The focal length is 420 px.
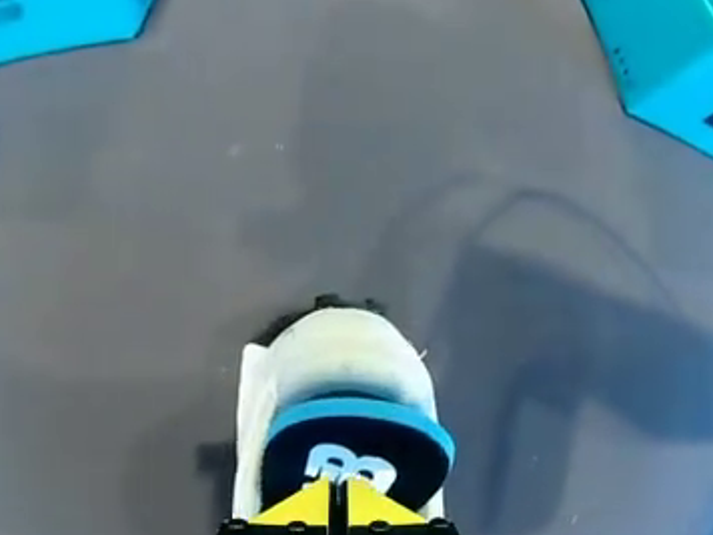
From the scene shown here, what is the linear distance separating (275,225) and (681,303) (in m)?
0.332

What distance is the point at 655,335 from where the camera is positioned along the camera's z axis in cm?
27.0

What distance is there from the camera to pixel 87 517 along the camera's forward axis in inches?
6.95

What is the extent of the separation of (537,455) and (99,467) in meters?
0.268

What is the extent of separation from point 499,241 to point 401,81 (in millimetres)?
128

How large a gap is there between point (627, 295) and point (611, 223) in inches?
2.20

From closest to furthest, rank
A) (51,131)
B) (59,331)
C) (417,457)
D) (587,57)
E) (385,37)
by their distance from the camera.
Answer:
(417,457)
(59,331)
(51,131)
(385,37)
(587,57)

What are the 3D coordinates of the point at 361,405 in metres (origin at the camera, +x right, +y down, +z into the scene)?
(0.001, 0.033, 0.097)

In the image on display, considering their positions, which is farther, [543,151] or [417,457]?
[543,151]

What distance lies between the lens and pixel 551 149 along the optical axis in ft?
0.932

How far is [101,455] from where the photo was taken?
0.617ft

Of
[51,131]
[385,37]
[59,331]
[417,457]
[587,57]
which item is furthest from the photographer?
[587,57]

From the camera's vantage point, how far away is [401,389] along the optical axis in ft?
0.353

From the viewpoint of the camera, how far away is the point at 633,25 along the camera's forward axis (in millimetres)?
281

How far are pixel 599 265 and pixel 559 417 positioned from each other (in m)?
0.113

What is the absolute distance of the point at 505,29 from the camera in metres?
0.307

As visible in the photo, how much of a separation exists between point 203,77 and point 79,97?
0.092m

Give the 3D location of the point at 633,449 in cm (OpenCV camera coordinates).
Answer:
(21.3, 12.9, 24.6)

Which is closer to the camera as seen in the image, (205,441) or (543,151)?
(205,441)

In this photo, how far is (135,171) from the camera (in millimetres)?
228

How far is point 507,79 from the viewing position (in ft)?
0.958

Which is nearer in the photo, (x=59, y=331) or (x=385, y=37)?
(x=59, y=331)

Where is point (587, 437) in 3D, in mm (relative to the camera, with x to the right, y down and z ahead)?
(161, 111, 241)
